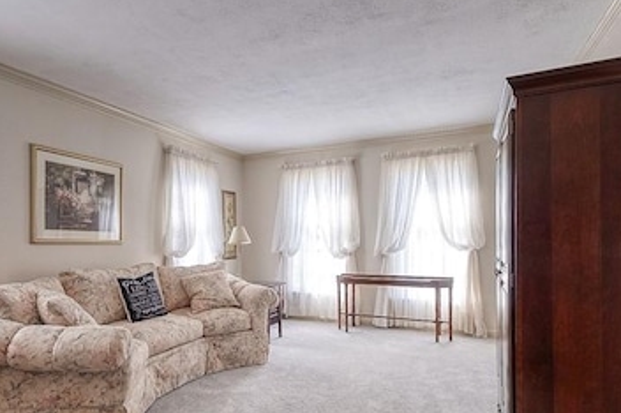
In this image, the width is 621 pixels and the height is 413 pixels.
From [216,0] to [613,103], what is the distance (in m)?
1.89

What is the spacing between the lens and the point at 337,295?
18.8 feet

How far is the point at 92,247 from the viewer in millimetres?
3773

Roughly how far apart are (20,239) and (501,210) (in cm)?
336

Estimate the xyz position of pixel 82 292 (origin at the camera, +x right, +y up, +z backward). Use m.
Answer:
(-1.90, -0.71, -3.22)

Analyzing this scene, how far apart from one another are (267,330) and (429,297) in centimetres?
250

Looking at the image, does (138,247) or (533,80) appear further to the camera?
(138,247)

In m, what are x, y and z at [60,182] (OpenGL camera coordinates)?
(-2.21, 0.21, -3.43)

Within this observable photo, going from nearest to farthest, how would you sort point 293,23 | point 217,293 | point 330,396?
point 293,23, point 330,396, point 217,293

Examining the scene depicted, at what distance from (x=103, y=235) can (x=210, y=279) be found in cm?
115

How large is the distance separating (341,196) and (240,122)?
1908 millimetres

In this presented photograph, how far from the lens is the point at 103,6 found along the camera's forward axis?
2.28 m

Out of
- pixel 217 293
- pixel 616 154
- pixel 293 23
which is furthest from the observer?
pixel 217 293

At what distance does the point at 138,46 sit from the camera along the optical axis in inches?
110

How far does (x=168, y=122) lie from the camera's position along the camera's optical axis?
184 inches

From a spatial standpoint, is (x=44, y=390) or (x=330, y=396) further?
(x=330, y=396)

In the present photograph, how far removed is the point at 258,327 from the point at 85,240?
1.82 meters

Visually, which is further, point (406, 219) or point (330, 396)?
point (406, 219)

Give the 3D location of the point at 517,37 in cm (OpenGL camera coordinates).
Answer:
(133, 111, -314)

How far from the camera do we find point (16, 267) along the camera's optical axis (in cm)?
300

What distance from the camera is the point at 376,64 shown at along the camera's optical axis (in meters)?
3.43

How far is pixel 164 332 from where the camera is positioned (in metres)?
3.16

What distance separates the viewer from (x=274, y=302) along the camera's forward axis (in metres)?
4.24
